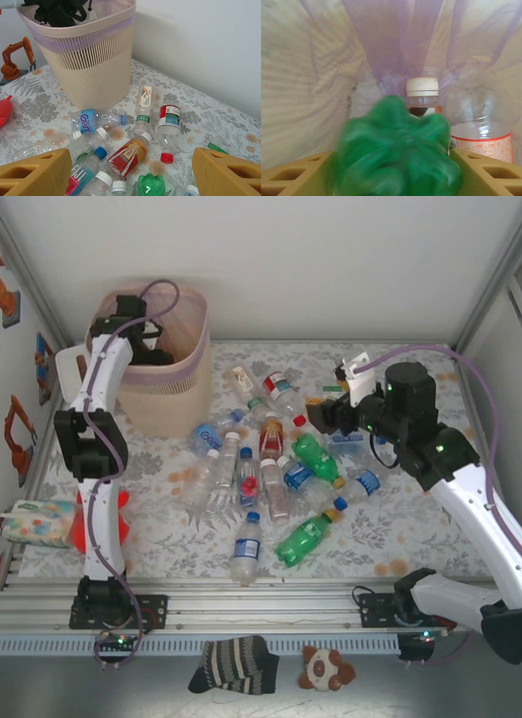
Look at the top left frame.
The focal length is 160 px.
L/R of the bin at <88, 61> w.r.t. gripper	left
the red-capped bottle at <168, 126> camera range (cm)	42.9
fingertip distance (the red-labelled bottle at <129, 154>) (cm)	30.4
